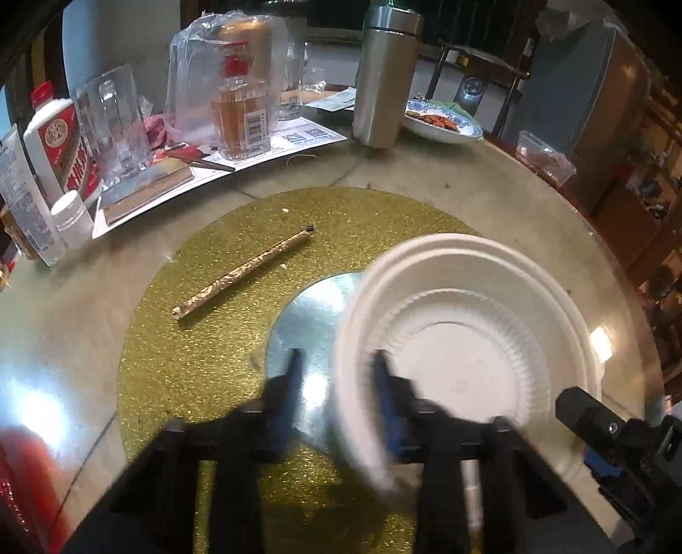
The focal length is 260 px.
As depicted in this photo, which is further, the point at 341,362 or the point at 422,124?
the point at 422,124

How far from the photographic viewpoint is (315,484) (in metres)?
0.104

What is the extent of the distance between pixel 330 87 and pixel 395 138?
1.282 feet

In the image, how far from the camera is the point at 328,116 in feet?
1.132

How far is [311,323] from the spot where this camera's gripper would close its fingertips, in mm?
29

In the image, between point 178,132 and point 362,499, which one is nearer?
point 362,499

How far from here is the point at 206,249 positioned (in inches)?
7.02

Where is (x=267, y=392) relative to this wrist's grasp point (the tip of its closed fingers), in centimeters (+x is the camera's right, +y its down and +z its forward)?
(-2.6, 0.4, -3.9)

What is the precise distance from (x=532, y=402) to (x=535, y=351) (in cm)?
3.3

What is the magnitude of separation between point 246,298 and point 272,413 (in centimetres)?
9.4

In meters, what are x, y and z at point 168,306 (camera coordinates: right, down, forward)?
(-0.114, 0.012, 0.150)

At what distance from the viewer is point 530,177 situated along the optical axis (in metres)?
0.379

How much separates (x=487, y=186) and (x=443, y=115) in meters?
0.194

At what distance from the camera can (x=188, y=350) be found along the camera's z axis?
13.6 cm

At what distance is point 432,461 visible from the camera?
0.185 feet

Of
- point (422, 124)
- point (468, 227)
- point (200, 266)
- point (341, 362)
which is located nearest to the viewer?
point (341, 362)

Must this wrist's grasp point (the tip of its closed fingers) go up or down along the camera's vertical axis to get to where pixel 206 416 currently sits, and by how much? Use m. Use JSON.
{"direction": "down", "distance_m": 0.034}

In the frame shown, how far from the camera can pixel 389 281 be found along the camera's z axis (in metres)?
0.122

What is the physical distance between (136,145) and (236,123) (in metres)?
0.132

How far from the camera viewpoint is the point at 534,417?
11.1 centimetres

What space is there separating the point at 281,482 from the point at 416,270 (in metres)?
0.130

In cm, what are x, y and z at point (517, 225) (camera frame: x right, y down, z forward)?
(23.1, -8.2, 27.4)

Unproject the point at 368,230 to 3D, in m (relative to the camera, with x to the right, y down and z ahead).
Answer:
(0.024, -0.046, 0.202)

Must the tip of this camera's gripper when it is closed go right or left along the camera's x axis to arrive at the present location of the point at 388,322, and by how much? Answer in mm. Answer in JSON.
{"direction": "right", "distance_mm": 27}

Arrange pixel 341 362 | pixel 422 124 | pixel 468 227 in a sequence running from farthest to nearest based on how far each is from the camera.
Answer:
1. pixel 422 124
2. pixel 468 227
3. pixel 341 362

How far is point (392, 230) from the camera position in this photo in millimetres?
205

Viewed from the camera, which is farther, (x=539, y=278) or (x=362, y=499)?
(x=539, y=278)
